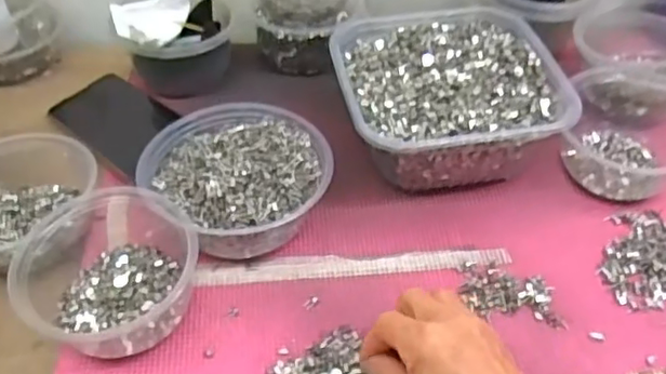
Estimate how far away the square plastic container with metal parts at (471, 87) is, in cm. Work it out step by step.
Endpoints: (343, 100), (580, 100)
Real span ≈ 20.1 cm
Span in the image = 580 - 343 = 237 px
Focal length ≈ 670 px
Distance from the camera = focal length * real span / span in the image = 670 * 20.1 / 237 = 56.8 cm
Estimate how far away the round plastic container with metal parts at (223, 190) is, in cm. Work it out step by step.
Endpoints: (136, 177), (332, 177)
Real span ≈ 15.0 cm
Span in the image = 332 - 136 = 196 px
Distance from the camera = focal length * real span / span in the image = 670 * 15.0 / 196 = 51.3 cm
